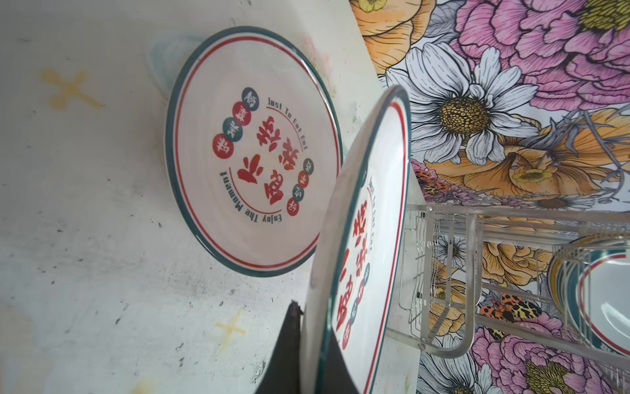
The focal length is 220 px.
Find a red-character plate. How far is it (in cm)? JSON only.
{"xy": [254, 159], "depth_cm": 20.1}
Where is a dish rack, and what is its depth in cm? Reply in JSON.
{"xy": [548, 230], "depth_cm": 71.0}
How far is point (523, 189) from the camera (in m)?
0.57
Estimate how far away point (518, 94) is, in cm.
37.7
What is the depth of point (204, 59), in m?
0.15
